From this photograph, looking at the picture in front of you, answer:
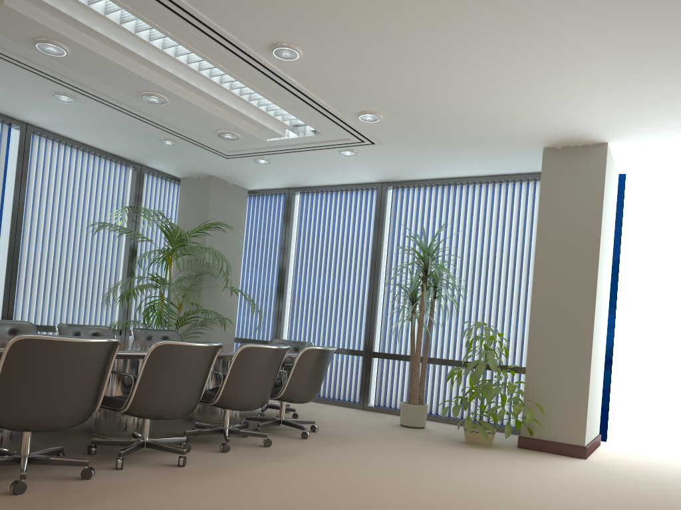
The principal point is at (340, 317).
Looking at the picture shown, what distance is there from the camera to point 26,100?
19.2 ft

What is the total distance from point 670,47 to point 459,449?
3.59m

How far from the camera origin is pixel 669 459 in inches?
234

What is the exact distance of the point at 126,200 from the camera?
793 centimetres

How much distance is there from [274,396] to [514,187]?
3956mm

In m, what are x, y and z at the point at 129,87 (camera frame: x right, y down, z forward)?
(-1.73, -1.89, 4.81)

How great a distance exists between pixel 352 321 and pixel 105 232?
136 inches

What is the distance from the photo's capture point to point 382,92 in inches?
194

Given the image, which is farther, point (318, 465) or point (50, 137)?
point (50, 137)

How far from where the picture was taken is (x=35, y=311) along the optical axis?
6.96 m

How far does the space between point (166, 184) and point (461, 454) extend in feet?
18.9

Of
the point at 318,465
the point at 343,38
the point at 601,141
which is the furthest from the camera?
the point at 601,141

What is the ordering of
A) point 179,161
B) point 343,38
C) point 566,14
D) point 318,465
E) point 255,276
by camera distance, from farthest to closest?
point 255,276
point 179,161
point 318,465
point 343,38
point 566,14

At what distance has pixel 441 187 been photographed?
7469 mm

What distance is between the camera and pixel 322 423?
6.35m

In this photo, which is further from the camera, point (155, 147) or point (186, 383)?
point (155, 147)

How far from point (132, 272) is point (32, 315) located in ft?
4.71

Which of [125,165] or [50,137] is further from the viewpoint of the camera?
[125,165]

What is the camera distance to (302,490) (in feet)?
12.0

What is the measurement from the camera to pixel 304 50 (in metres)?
4.31

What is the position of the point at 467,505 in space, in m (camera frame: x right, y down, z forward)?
(0.79, 1.17, 3.65)

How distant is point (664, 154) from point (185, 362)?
5048 mm

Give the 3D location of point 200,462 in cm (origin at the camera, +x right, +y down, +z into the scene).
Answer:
(-99, 103, 414)
